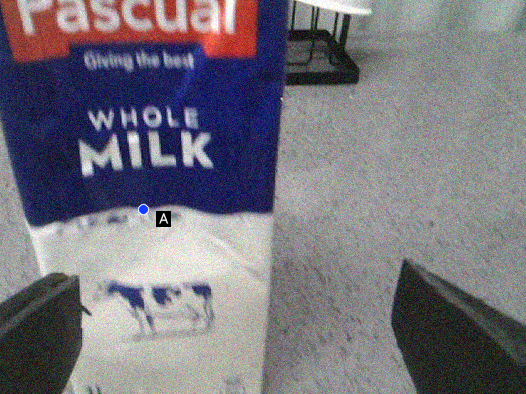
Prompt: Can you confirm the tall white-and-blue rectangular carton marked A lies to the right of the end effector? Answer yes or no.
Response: No.

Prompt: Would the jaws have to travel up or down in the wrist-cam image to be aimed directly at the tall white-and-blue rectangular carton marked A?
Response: up

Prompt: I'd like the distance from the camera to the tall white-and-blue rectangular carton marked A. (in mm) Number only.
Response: 132

